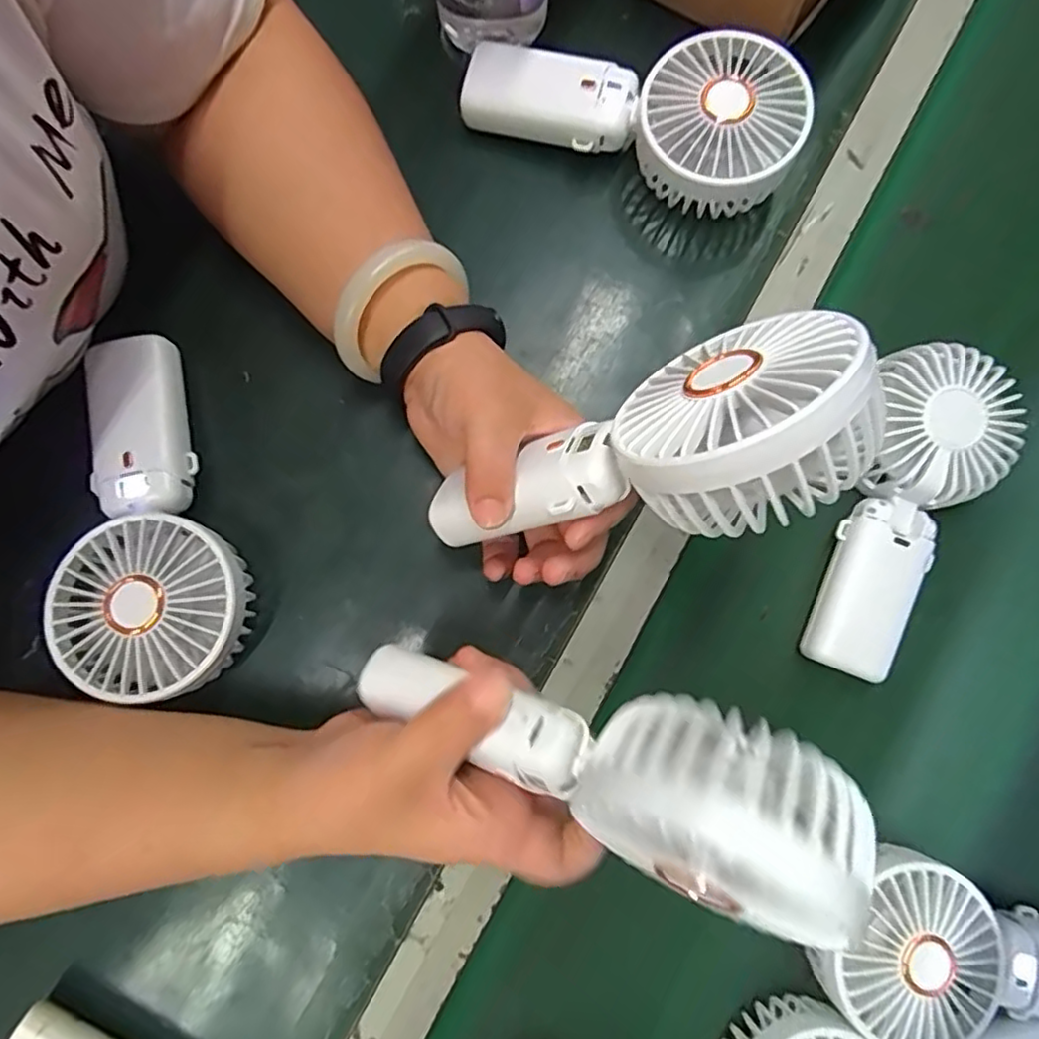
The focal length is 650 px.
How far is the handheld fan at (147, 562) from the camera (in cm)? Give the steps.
Endpoints: (170, 340), (108, 703)
Real span ≈ 18.7 cm
Span in pixels = √((170 − 108)² + (703 − 340)²) = 368 px
Depth = focal length × real span ÷ span in pixels = 650 × 18.7 ÷ 368 = 33.0 cm
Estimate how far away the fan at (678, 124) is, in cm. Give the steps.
Endpoints: (480, 42), (792, 163)
Real span ≈ 18.6 cm
Span in pixels = √((792 − 480)² + (163 − 42)²) = 335 px
Depth = focal length × real span ÷ span in pixels = 650 × 18.6 ÷ 335 = 36.1 cm
